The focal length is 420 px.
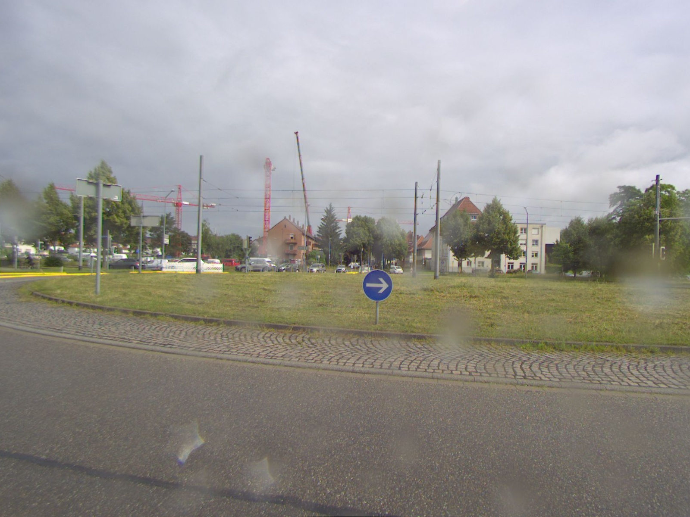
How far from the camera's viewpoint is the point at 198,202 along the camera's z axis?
3180cm

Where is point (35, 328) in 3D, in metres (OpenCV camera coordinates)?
(-5.44, 1.19, 7.52)

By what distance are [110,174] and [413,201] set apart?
4705cm

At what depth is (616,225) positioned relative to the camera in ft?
199

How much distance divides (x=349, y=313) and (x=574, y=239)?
68.5m

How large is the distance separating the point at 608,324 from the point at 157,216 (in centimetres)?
2887

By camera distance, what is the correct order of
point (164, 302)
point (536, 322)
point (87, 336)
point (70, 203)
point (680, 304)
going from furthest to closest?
1. point (70, 203)
2. point (680, 304)
3. point (164, 302)
4. point (536, 322)
5. point (87, 336)

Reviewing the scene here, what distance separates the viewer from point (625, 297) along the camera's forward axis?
44.6 ft

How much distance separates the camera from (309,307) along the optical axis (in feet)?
31.4

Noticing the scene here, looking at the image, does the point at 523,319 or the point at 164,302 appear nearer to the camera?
the point at 523,319

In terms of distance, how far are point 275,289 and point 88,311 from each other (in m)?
5.23

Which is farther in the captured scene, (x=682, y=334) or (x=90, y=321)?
(x=90, y=321)

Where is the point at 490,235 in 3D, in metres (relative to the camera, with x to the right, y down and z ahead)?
(21.96, -3.33, 63.71)

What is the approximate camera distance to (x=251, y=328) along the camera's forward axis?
7974mm

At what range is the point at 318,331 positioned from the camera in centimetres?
741

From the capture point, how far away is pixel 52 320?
320 inches

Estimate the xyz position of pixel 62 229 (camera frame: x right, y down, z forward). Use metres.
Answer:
(-44.59, -4.34, 67.70)

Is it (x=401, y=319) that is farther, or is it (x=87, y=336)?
(x=401, y=319)

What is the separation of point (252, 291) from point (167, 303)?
10.1ft

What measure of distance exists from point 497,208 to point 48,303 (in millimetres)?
64585

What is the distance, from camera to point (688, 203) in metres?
55.6

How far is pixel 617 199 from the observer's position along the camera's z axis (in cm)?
6026

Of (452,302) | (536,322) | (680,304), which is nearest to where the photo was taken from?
(536,322)
